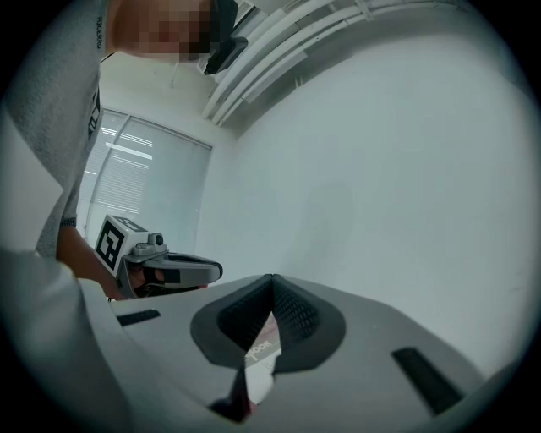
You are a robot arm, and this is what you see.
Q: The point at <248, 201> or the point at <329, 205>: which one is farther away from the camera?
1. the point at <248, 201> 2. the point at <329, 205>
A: 1
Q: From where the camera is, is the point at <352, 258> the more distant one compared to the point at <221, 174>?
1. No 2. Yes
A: 1
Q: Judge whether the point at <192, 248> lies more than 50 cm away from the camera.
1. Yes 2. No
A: 1
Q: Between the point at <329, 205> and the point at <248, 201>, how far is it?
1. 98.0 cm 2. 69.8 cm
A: 2
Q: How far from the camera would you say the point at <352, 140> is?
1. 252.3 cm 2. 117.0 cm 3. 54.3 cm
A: 3
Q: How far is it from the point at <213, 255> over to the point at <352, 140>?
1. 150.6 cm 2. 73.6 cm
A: 1
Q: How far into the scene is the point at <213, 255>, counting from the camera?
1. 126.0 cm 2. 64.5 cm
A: 1
